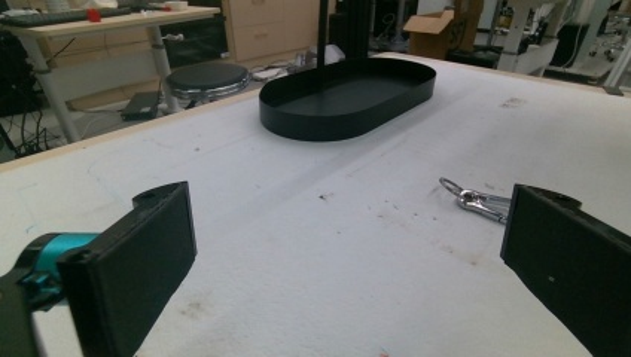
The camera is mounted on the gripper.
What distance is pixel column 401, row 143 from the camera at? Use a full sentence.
The estimated depth of pixel column 401, row 143 from the camera is 34.8 cm.
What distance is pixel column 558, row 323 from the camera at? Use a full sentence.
The estimated depth of pixel column 558, row 323 from the camera is 17.4 cm.
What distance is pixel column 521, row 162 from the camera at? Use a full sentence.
The estimated depth of pixel column 521, row 162 from the camera is 31.4 cm.
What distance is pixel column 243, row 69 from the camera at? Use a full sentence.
The estimated depth of pixel column 243, row 69 from the camera is 129.0 cm.
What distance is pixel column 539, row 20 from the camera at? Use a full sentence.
The estimated depth of pixel column 539, row 20 from the camera is 240.0 cm.
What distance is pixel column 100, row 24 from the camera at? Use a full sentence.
The estimated depth of pixel column 100, row 24 from the camera is 114.3 cm.
